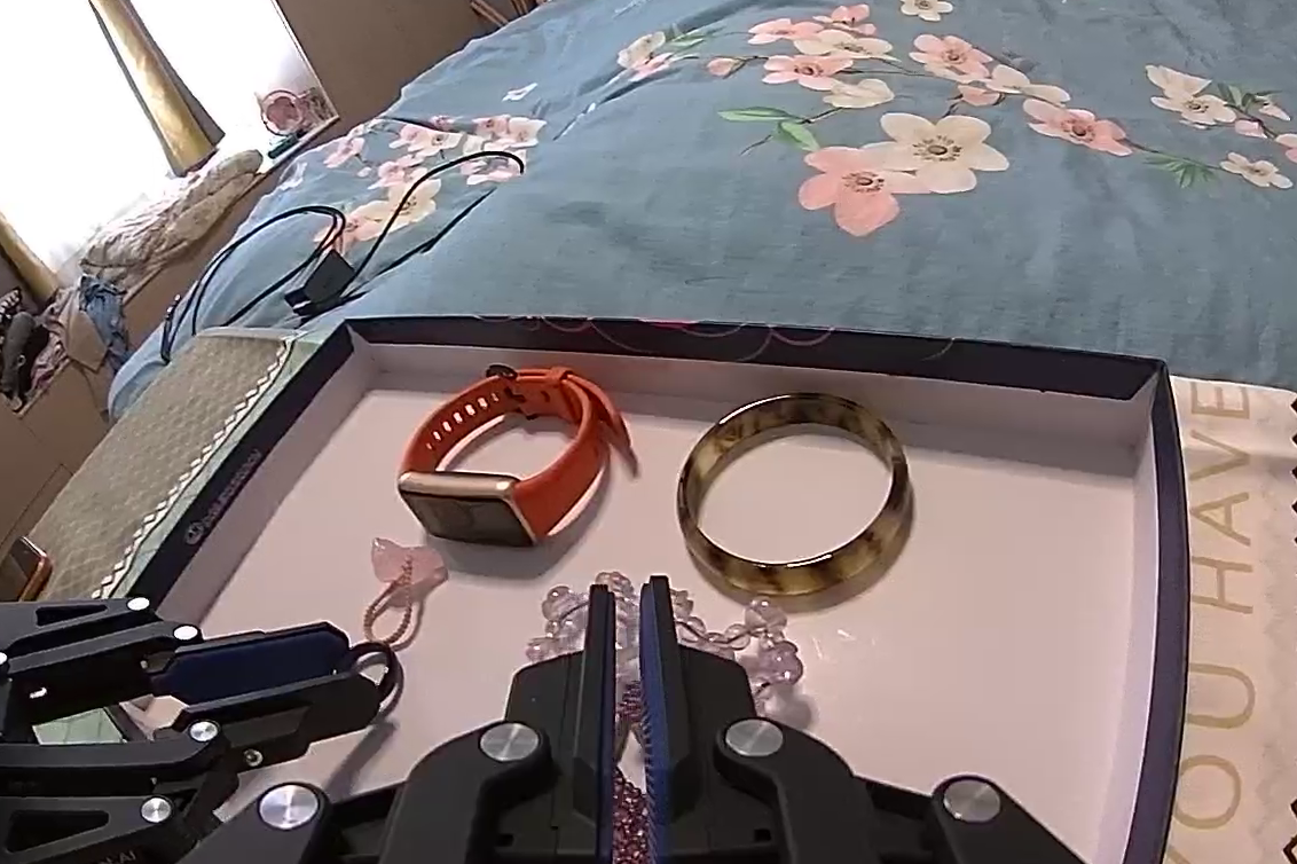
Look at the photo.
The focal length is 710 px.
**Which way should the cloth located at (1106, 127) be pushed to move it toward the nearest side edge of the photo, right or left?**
Right.

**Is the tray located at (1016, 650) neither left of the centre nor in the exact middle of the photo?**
Yes.

